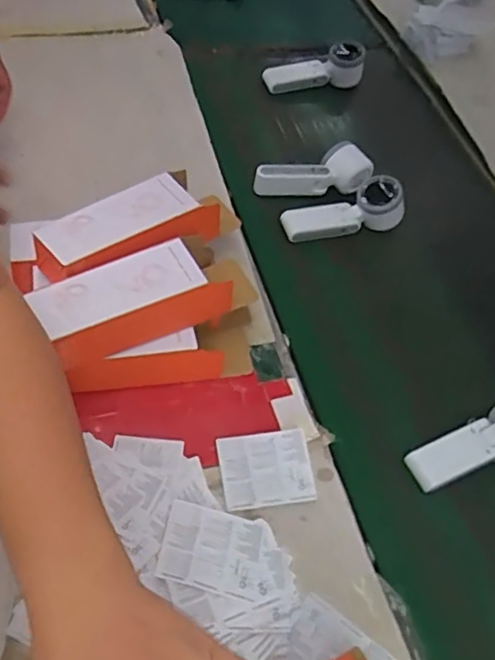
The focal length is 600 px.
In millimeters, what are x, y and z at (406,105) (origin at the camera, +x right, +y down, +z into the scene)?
(257, -370, 985)

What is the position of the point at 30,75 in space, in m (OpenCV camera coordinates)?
(-0.329, -0.386, 0.852)

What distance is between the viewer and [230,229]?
72.7cm

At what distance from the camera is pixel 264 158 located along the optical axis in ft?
2.79

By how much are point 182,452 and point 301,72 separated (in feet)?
2.17

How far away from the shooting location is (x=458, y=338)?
2.432 ft

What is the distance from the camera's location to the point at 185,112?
2.897 ft

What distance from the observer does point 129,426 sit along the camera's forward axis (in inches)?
23.70

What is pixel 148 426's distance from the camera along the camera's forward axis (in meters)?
0.61

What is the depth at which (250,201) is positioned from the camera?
0.82 meters

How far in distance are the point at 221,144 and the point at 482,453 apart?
1.744 feet

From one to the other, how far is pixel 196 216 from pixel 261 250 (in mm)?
160

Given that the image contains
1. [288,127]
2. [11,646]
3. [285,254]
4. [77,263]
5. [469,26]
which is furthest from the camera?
[469,26]

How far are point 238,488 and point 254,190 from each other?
422mm

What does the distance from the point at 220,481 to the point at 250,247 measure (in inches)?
12.59

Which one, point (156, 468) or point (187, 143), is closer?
point (156, 468)

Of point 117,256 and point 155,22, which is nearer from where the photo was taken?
point 117,256

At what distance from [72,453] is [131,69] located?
2.474ft

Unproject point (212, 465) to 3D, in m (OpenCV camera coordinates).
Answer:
(-0.037, 0.134, 0.603)

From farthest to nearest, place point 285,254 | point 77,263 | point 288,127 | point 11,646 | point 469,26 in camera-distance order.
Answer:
point 469,26 → point 288,127 → point 285,254 → point 77,263 → point 11,646

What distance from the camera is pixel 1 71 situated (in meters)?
0.69

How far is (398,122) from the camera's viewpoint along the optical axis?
961mm

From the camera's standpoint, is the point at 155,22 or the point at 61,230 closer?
the point at 61,230
